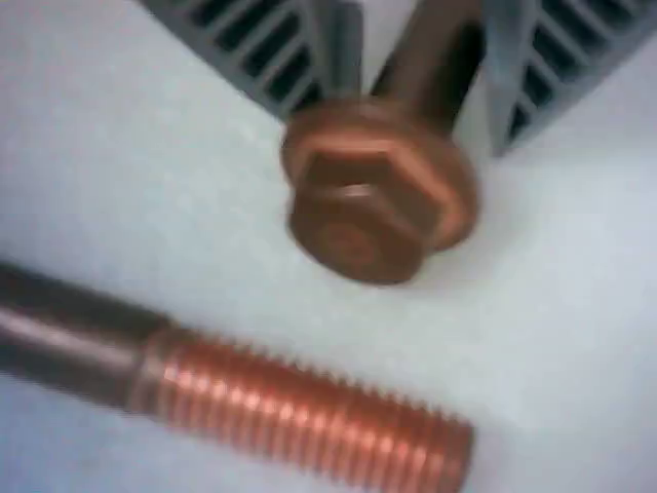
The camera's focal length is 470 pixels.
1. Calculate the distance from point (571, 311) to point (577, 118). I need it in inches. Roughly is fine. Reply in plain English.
Best guess: 2 inches.
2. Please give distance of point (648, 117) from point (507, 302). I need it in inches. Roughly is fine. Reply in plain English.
Somewhere around 2 inches.
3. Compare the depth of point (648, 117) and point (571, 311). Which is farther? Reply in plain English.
point (571, 311)
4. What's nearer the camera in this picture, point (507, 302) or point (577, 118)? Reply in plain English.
Point (577, 118) is nearer.
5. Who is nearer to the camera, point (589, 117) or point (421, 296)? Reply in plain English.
Point (589, 117) is nearer the lens.
